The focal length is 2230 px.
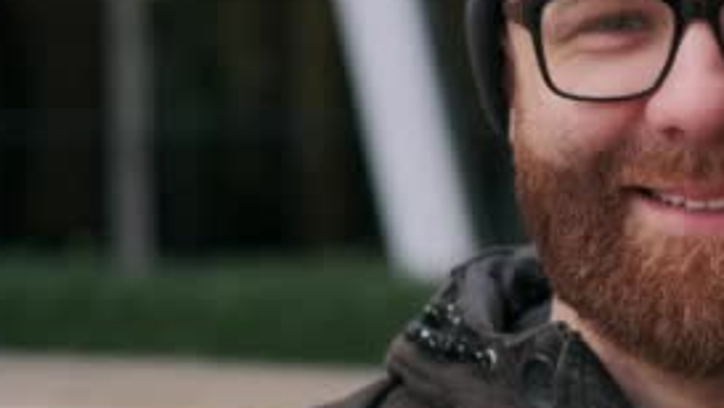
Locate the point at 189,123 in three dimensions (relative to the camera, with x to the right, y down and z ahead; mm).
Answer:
(-1052, -495, 13654)

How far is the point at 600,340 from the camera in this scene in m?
1.78

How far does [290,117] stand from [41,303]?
312 centimetres

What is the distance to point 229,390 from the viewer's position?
8568 millimetres

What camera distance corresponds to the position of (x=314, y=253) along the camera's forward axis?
13.6 m

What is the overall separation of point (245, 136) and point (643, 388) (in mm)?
12013

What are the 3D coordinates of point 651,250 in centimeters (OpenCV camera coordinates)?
(22, 4, 169)

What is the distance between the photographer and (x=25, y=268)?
1141 cm

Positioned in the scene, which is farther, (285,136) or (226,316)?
(285,136)

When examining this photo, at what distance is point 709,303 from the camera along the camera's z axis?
5.50 feet

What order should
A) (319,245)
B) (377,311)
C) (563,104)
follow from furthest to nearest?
(319,245) > (377,311) > (563,104)

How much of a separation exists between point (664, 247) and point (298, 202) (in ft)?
39.2

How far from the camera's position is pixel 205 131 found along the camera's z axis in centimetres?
1366

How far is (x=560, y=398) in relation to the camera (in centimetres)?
176

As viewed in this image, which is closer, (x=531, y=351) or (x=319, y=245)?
(x=531, y=351)

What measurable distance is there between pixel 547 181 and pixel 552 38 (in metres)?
0.11

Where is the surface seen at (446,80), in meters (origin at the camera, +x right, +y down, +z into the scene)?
(0.42, -0.61, 11.03)

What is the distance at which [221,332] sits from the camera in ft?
32.4

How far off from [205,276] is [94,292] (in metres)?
0.68

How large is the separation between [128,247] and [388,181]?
12.0 ft

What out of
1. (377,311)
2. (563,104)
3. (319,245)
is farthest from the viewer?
(319,245)

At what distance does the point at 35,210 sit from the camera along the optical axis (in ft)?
47.3

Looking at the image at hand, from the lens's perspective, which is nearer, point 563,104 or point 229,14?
point 563,104
